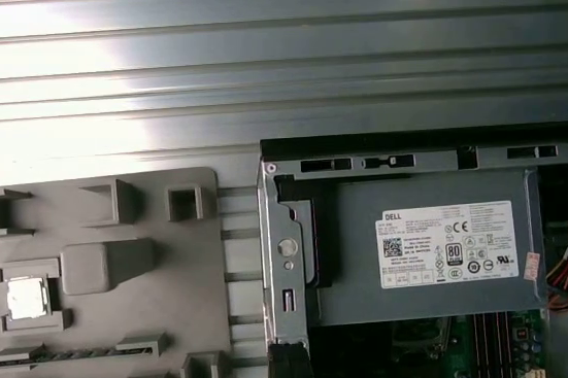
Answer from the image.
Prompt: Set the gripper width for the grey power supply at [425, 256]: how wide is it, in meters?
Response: Maybe 0.078 meters.

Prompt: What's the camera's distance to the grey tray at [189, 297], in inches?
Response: Roughly 14.7 inches from the viewpoint.

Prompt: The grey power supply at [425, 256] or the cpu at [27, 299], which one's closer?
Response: the grey power supply

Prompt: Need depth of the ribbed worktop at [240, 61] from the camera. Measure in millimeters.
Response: That's 388 millimeters.

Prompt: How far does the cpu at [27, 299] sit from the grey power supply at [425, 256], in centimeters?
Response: Looks like 33.0 centimeters.

